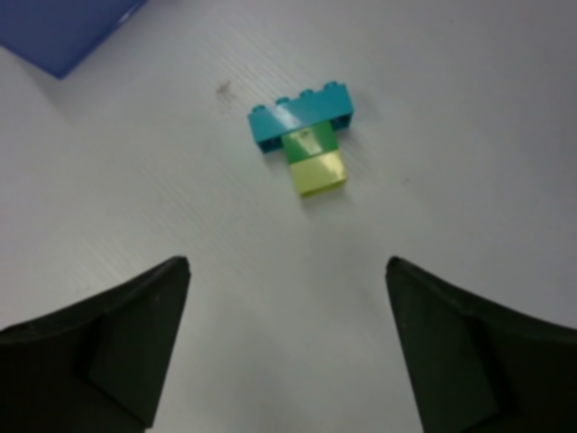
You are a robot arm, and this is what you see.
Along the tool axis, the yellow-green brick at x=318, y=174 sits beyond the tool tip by 7.6 centimeters.
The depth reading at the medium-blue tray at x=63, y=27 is 23.4 centimeters.
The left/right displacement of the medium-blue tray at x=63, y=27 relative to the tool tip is 14.9 centimeters left.
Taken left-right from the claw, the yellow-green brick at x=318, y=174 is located 1.9 centimeters right.
